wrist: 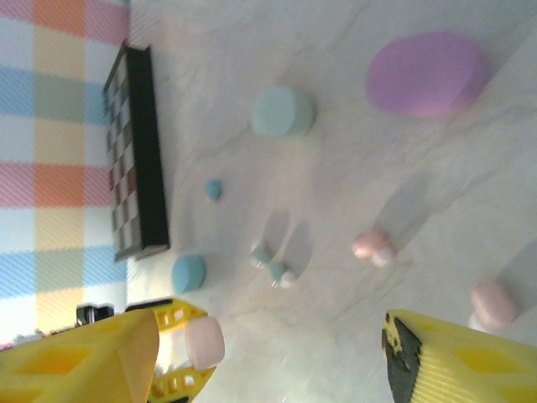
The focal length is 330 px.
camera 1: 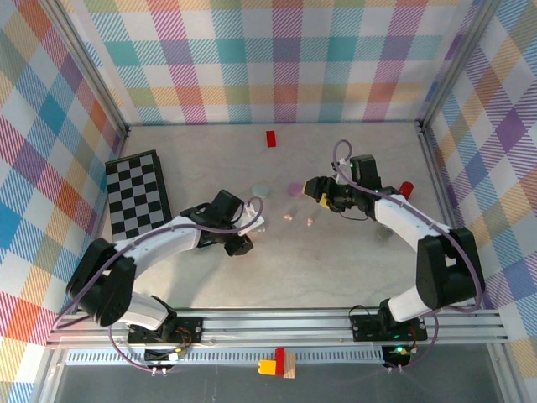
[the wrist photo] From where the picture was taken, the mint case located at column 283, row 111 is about 25.6 centimeters away.
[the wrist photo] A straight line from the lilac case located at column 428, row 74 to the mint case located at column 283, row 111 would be 11.4 centimeters long.
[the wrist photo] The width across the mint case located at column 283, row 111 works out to 3.8 centimeters.
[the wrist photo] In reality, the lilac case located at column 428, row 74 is 4.1 centimeters wide.
